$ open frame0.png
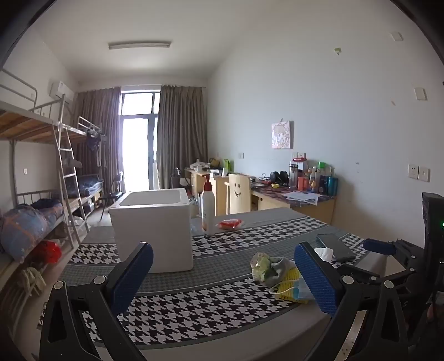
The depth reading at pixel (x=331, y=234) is 0.5m.
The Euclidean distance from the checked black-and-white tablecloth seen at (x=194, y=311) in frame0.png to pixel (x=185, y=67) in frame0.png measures 4.2m.
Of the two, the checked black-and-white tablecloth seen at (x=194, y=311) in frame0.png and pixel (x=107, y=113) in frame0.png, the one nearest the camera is the checked black-and-white tablecloth seen at (x=194, y=311) in frame0.png.
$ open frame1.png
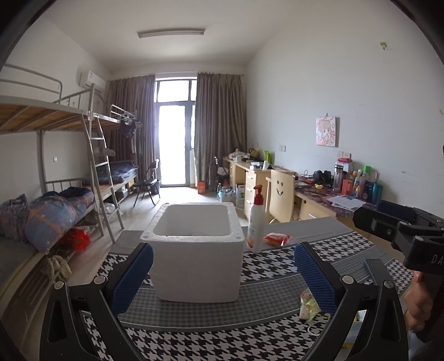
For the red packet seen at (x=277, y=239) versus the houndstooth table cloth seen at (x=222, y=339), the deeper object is the red packet.
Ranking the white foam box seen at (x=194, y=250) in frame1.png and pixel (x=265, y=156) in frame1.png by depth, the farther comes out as pixel (x=265, y=156) in frame1.png.
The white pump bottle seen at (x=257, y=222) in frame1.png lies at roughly 0.5m from the camera.
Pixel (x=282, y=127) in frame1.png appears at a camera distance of 2.3m.
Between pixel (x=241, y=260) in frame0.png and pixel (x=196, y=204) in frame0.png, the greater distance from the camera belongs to pixel (x=196, y=204) in frame0.png.
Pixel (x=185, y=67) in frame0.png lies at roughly 3.0m from the camera.
